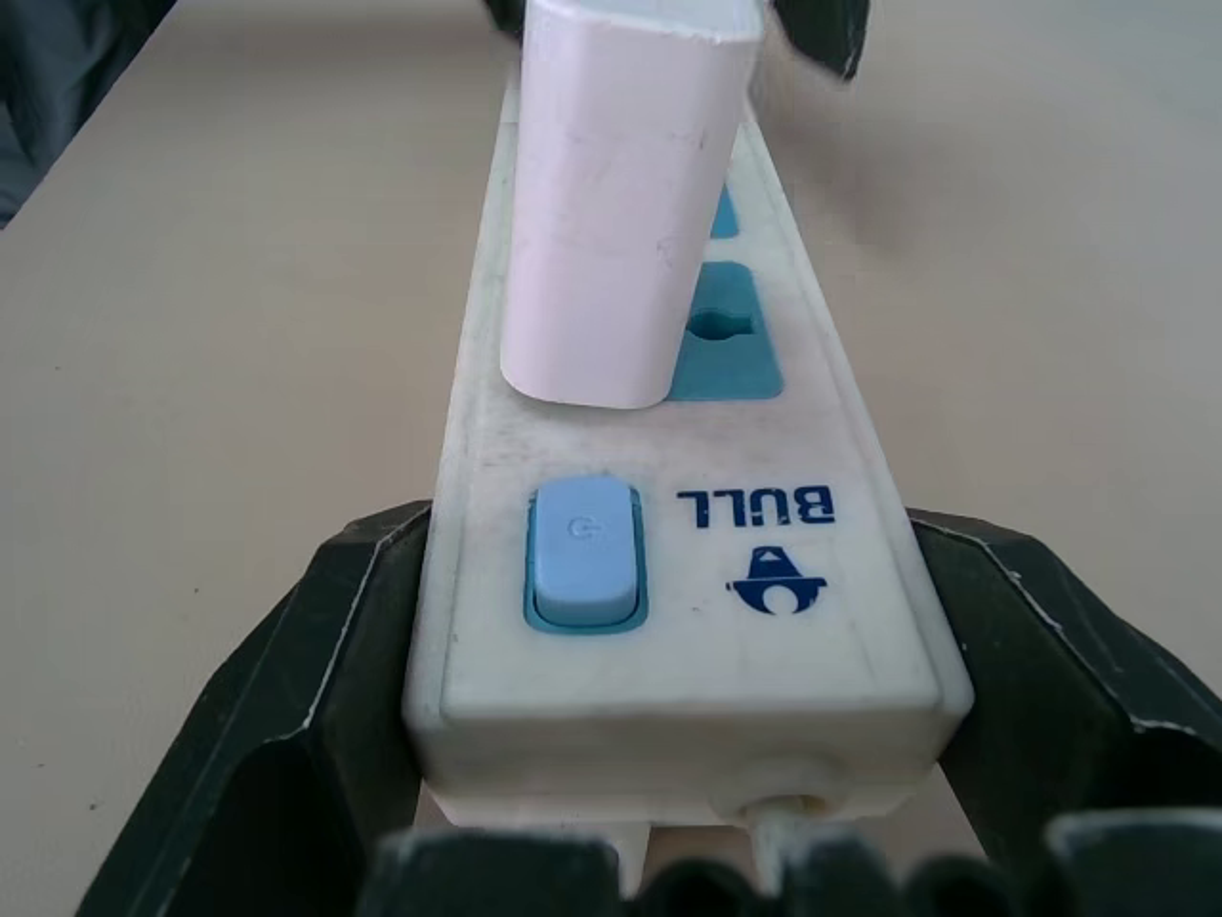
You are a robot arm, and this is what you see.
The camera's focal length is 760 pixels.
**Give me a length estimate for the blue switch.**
1.8 cm

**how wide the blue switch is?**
1.2 cm

